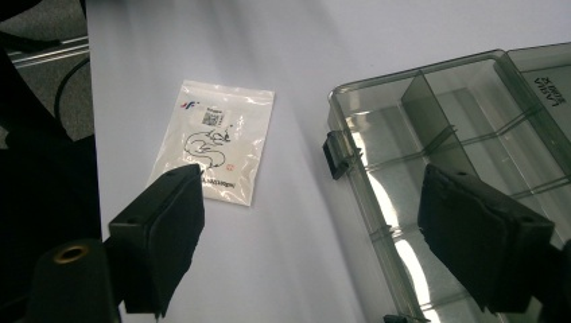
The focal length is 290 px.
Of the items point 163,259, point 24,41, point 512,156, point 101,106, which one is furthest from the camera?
point 24,41

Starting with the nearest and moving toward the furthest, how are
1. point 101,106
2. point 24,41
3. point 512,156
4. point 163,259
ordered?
point 163,259 → point 512,156 → point 101,106 → point 24,41

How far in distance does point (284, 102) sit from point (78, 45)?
1.146 metres

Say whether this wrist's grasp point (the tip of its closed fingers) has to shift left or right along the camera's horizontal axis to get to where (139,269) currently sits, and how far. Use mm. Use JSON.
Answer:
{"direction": "left", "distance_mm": 41}

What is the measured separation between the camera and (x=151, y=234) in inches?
2.47

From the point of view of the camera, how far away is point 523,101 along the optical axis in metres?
0.201

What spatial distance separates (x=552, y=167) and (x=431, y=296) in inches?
4.63

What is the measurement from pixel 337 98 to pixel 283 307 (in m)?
0.138

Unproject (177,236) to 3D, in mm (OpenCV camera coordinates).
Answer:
(-28, 19, 74)

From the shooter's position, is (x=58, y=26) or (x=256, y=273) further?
(x=58, y=26)

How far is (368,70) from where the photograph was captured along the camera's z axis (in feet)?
0.821

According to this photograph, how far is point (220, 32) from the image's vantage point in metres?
0.265

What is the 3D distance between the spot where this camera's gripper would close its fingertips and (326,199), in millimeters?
101

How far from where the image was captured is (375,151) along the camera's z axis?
22.1 cm

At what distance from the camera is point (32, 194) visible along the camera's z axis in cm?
27.1

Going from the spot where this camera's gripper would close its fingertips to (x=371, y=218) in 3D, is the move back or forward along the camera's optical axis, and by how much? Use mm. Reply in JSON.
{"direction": "forward", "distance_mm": 71}

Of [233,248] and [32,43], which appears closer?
[233,248]

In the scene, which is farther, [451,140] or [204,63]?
[204,63]

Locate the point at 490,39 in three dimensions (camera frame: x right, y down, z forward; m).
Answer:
(0.185, -0.110, 0.262)

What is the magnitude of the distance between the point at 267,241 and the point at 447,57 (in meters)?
0.220

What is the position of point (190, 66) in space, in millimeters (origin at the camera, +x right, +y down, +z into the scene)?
(-81, -82, 251)

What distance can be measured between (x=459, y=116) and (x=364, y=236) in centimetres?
12.6

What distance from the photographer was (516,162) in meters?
0.216

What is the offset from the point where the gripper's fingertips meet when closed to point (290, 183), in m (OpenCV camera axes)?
(-0.005, 0.010, 0.101)

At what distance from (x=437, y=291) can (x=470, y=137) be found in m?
0.118

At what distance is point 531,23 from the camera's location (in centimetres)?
26.8

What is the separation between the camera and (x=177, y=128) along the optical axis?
227mm
